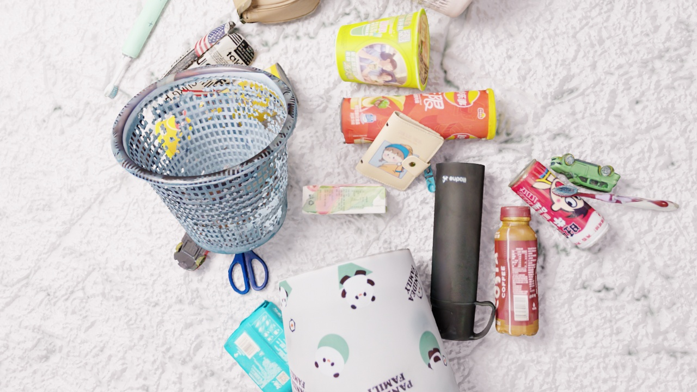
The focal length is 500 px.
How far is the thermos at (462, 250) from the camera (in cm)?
70.2
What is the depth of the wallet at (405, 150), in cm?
70.9
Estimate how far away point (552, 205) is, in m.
0.662
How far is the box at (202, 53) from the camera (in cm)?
79.2
